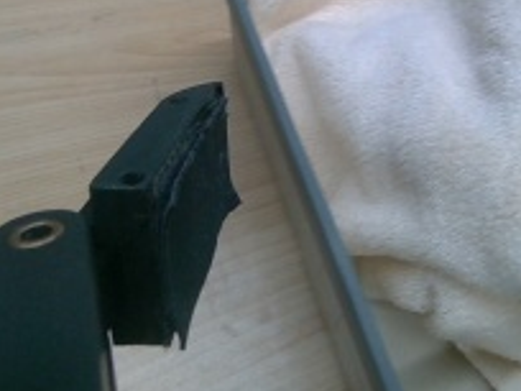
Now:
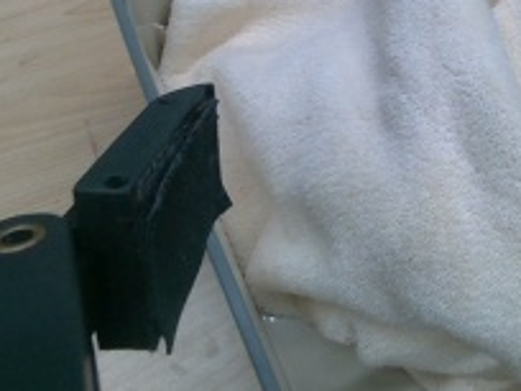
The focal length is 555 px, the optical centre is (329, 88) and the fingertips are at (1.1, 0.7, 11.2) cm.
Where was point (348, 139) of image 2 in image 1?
[445, 100]
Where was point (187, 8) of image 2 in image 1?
out of view
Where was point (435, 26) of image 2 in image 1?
out of view
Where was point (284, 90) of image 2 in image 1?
[372, 58]
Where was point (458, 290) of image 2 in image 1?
out of view
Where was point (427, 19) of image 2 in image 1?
out of view
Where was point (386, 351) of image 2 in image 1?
[466, 320]
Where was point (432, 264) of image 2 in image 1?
out of view
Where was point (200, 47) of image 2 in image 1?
[281, 17]
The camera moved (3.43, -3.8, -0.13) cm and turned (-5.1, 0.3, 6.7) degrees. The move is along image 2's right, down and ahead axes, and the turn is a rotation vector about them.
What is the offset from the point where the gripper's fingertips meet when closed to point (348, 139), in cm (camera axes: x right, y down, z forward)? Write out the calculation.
Match in image 1: (445, 100)
Lens distortion: small
With the camera's turn undone = (445, 100) rotated by (5.1, -0.3, -6.7) degrees = (440, 37)
Disparity in y = 37 - 139 = -102 px
Pixels from centre = 37 - 88 = -51 px
Depth = (focal length · move down - pixels from centre · move ahead) / disparity = (555 · (-3.8) - (-51) · (-0.13)) / (-102) = (-2109 - 6.63) / (-102) = -2115.63 / (-102) = 20.7 cm
Right of the camera = (x - centre x) · depth / focal length = (348 - 329) · 20.7 / 555 = 0.7 cm
Down from the camera = (y - centre y) · depth / focal length = (139 - 88) · 20.7 / 555 = 1.9 cm
From the fingertips = (right, down, depth) - fingertips = (0.7, 1.9, 20.7) - (1.1, 0.7, 11.2) = (-0.4, 1.2, 9.5) cm
Would the fingertips close on that exact spot? no
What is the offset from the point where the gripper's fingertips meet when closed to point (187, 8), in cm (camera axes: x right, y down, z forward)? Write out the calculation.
Match in image 1: out of view, so can't triangulate
Depth ≈ 27.7 cm
Right of the camera = (x - centre x) · depth / focal length = (187 - 329) · 27.7 / 555 = -7.1 cm
Down from the camera = (y - centre y) · depth / focal length = (8 - 88) · 27.7 / 555 = -4.0 cm
From the fingertips = (right, down, depth) - fingertips = (-7.1, -4.0, 27.7) - (1.1, 0.7, 11.2) = (-8.2, -4.7, 16.5) cm
Would the fingertips close on that exact spot? no
